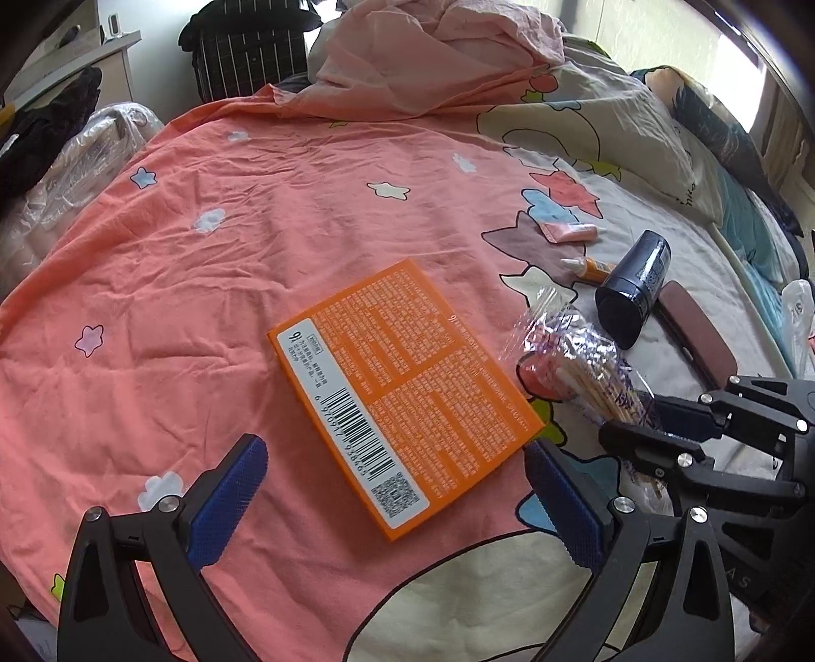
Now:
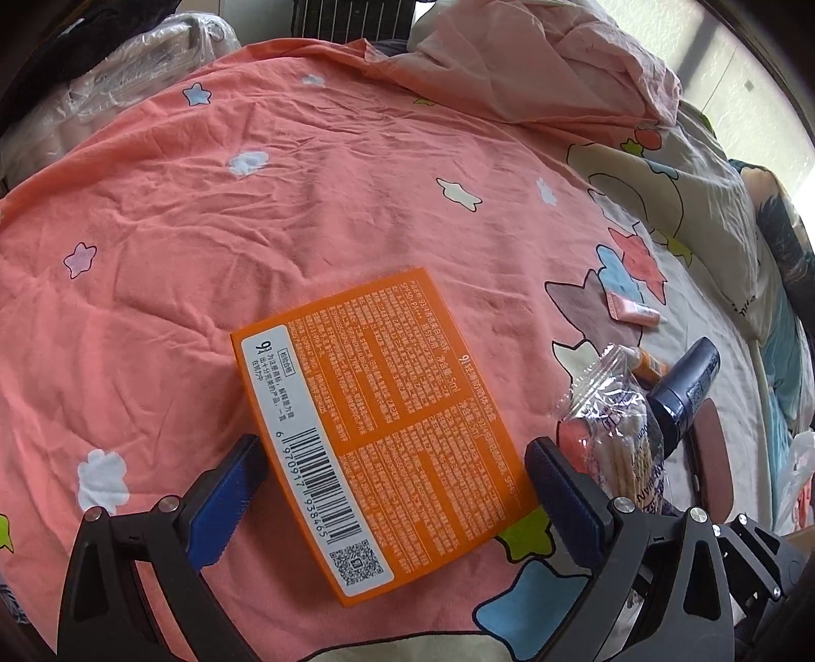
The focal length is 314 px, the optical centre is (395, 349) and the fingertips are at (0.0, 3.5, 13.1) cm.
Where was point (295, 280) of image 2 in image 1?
[281, 293]
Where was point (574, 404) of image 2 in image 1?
[534, 315]
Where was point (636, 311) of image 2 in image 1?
[573, 230]
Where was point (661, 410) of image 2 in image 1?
[617, 295]
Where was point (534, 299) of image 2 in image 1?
[474, 248]
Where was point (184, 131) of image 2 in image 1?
[146, 211]
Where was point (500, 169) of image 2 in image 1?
[420, 158]
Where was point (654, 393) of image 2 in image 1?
[605, 284]
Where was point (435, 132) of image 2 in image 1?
[355, 147]
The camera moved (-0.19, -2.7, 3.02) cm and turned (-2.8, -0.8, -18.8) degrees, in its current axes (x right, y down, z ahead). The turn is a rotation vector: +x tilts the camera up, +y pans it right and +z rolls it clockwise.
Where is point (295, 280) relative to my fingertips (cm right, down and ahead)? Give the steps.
In image 1: (281, 293)
Lens distortion: too large to triangulate
Estimated depth ≈ 13.5 cm
Right of the camera ≈ -4.5 cm
Down from the camera ≈ -3.1 cm
From the fingertips = (right, down, depth) - fingertips = (-4.5, -3.1, 13.5) - (0.0, 3.5, 13.1) = (-4.5, -6.6, 0.4) cm
Would the fingertips close on that exact spot? no
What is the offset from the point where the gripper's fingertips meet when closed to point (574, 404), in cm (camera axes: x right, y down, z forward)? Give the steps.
In image 1: (534, 315)
Lens distortion: too large to triangulate
Estimated depth ≈ 12.9 cm
Right of the camera ≈ 8.4 cm
Down from the camera ≈ 2.6 cm
From the fingertips = (right, down, depth) - fingertips = (8.4, 2.6, 12.9) - (0.0, 3.5, 13.1) = (8.4, -0.9, -0.2) cm
Would the fingertips close on that exact spot? no
